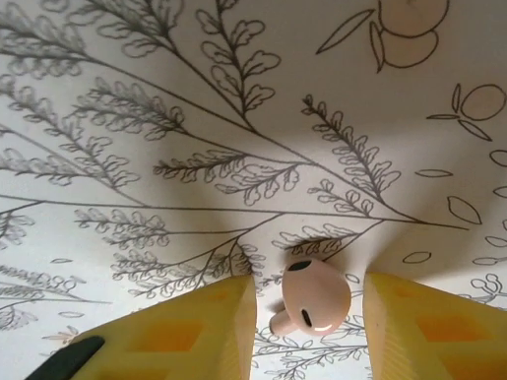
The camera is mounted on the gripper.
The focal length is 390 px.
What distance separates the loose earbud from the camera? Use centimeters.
Around 8 cm.
